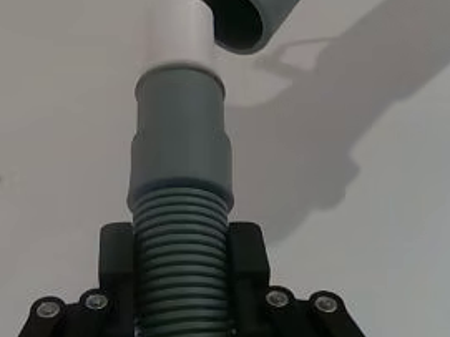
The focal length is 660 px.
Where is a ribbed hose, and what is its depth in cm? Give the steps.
Position in the image: (180, 221)
Endpoints: (138, 286), (224, 282)
Span in pixels = √((224 − 138)² + (286 − 282)²) = 86 px
True span ≈ 2.0 cm
Depth = focal length × true span ÷ span in pixels = 660 × 2.0 ÷ 86 = 15.3 cm
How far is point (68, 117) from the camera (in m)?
0.401
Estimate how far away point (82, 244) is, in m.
0.335
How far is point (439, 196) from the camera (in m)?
0.336
